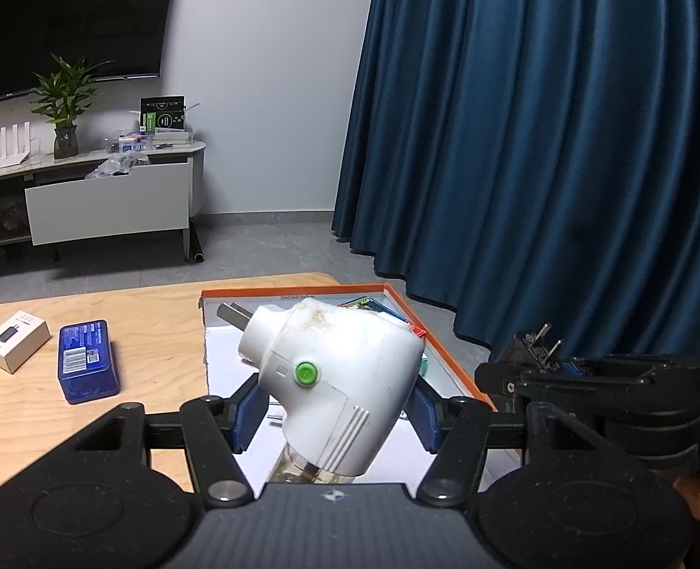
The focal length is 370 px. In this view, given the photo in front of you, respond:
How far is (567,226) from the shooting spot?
745 millimetres

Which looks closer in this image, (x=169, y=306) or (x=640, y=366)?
(x=640, y=366)

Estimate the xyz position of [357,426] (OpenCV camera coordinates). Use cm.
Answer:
(0.2, 4.2, 10.3)

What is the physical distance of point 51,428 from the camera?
0.676 ft

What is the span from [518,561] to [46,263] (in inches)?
61.76

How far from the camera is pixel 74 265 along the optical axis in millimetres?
1084

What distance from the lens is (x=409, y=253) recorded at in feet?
4.312

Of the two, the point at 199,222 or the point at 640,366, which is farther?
the point at 199,222

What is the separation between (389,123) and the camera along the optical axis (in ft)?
4.224

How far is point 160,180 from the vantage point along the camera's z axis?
0.967m

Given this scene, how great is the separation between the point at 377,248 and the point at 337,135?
1.854ft

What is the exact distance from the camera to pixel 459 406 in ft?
0.331

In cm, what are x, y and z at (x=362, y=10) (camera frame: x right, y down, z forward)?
(6.7, -121.1, 129.6)

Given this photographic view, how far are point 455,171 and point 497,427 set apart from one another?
41.80 inches

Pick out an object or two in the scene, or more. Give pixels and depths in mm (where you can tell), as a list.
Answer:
- small white carton (15, 340)
- orange-rimmed box (450, 361): 319 mm
- blue case (88, 361): 248 mm
- tabletop (158, 326): 354 mm

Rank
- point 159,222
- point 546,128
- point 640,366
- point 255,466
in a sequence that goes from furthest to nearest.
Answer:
point 159,222
point 546,128
point 255,466
point 640,366

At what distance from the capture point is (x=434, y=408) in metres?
0.108

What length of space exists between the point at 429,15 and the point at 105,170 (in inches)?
45.13
